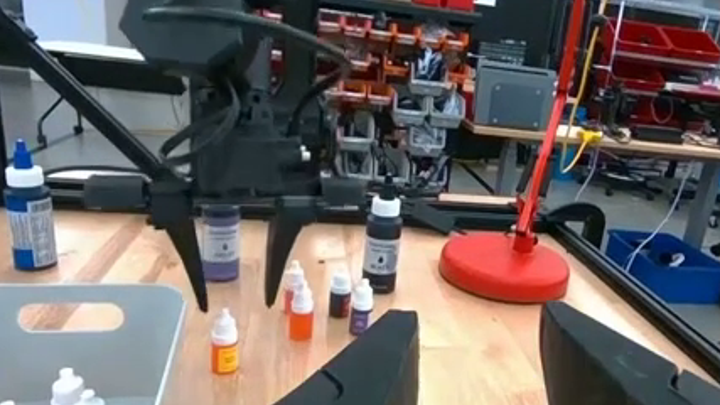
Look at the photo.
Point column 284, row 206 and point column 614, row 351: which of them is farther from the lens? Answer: Point column 284, row 206.
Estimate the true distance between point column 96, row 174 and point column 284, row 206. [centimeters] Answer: 11.6 cm.
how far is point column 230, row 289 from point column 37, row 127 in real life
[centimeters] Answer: 389.7 cm.
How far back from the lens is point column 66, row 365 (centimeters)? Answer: 36.2 cm.
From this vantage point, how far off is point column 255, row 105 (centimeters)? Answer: 37.5 cm.
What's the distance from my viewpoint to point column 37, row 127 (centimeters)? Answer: 385.1 cm.
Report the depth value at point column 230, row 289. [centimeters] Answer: 53.2 cm.
